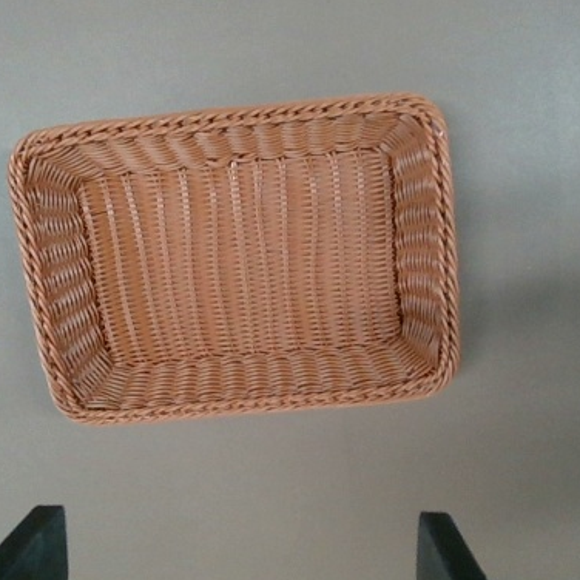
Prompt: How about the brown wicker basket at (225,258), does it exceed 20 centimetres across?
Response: yes

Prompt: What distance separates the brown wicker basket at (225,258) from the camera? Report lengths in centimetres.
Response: 53.6 centimetres

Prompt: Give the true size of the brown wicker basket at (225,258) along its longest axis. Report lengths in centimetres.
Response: 34.5 centimetres

